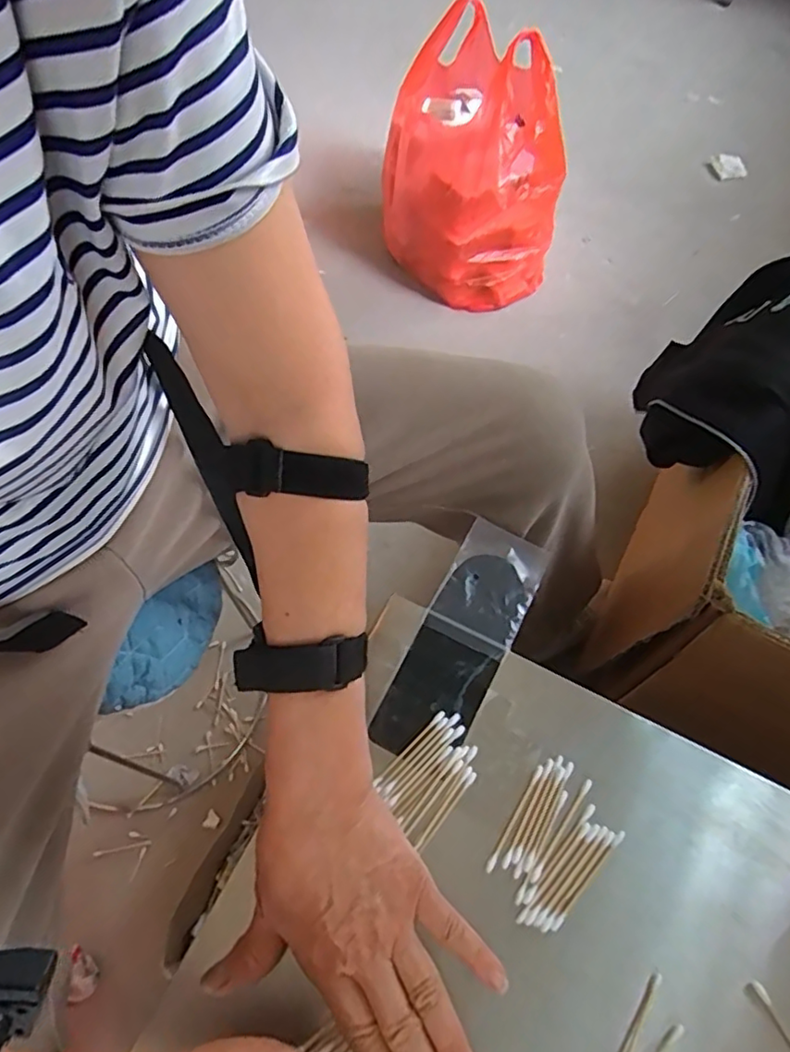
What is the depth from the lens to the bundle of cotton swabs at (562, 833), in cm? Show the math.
Opposite edges: (560, 757), (542, 932)
Real span across the line of sight ≈ 11.0 cm
Span in the image = √((560 − 542)² + (932 − 757)²) = 176 px
Focal length ≈ 590 px
Distance from the camera = focal length × real span / span in the image = 590 × 11.0 / 176 = 36.9 cm
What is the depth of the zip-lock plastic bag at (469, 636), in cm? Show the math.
Opposite edges: (509, 533), (396, 753)
Real span across the line of sight ≈ 18.2 cm
Span in the image = √((509 − 396)² + (753 − 533)²) = 247 px
Distance from the camera = focal length × real span / span in the image = 590 × 18.2 / 247 = 43.5 cm
